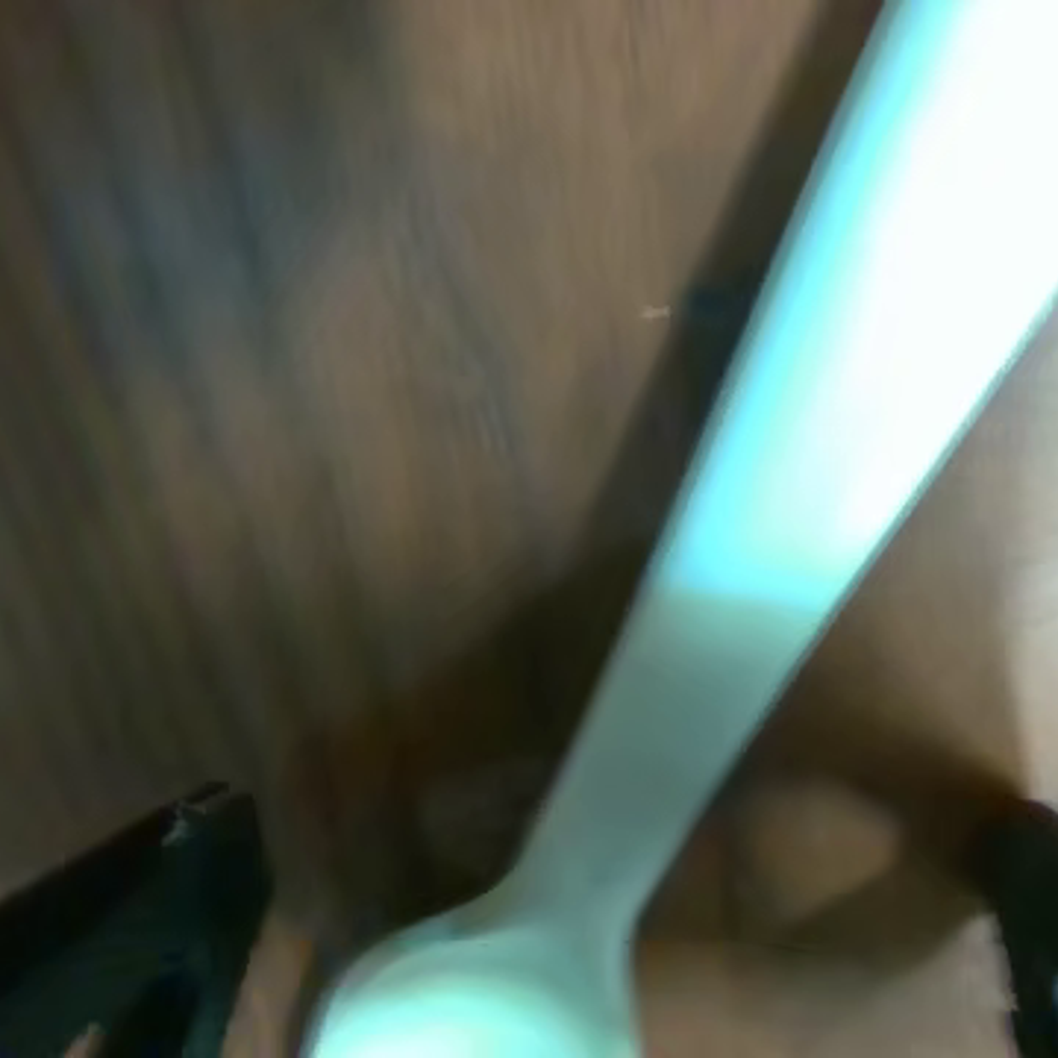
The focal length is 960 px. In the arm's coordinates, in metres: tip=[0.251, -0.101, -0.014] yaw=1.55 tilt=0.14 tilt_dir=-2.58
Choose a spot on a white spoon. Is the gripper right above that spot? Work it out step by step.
White spoon: pixel (1018, 98)
Where the gripper would land: (618, 875)
Offset right in the picture: about 0.030 m
Offset up in the picture: about 0.071 m
Picture right, in the arm's axes = (cos(yaw), sin(yaw)) = (cos(1.55), sin(1.55)) = (0.021, 1.000)
Picture up, in the arm's axes = (-sin(yaw), cos(yaw)) = (-1.000, 0.021)
Move = offset right * picture right + offset up * picture up = 0.030 * (0.021, 1.000) + 0.071 * (-1.000, 0.021) = (-0.070, 0.031) m
Goal = tip + move = (0.251, -0.101) + (-0.070, 0.031) = (0.181, -0.070) m
Length of the move = sqrt((-0.070)^2 + 0.031^2) = 0.077 m
Lined up (within 0.02 m)? 0.077 >= 0.02, so no
